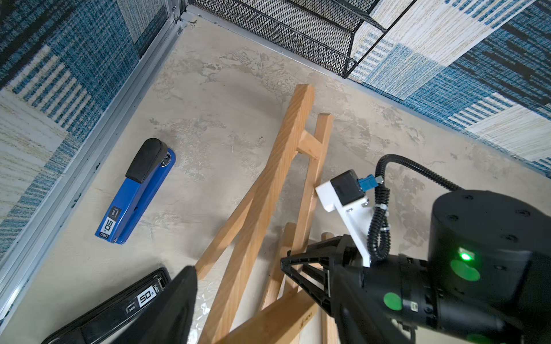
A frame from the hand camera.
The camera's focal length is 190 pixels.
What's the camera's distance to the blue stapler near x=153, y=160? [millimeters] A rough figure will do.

279 mm

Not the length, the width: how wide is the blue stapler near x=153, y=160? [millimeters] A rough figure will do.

50 mm

